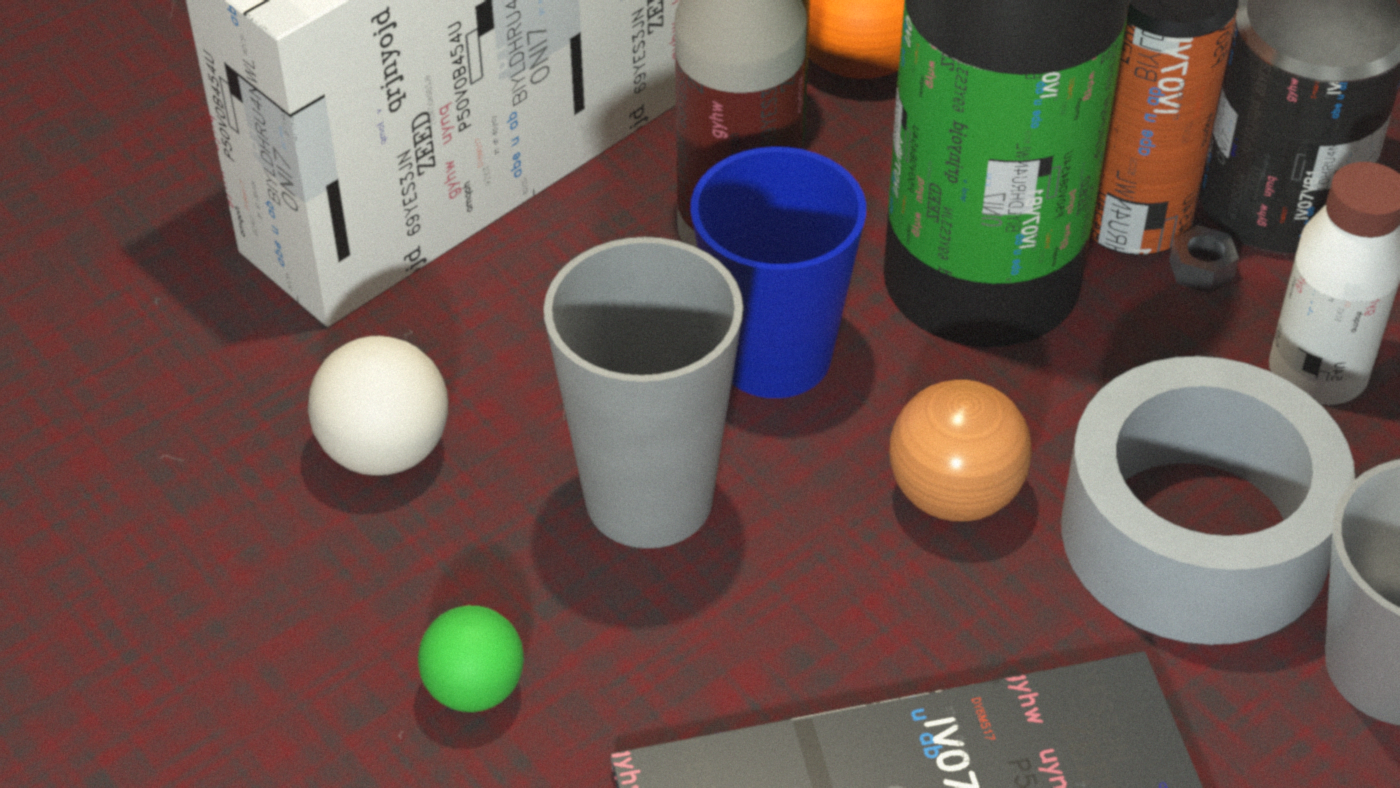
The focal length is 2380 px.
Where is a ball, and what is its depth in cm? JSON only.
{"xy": [470, 658], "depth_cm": 88.1}
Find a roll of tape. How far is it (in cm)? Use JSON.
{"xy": [1226, 436], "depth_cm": 97.2}
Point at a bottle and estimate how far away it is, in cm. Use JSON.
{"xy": [1341, 286], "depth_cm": 95.8}
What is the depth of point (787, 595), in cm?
94.4
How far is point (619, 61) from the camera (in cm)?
108.4
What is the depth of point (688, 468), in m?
0.92
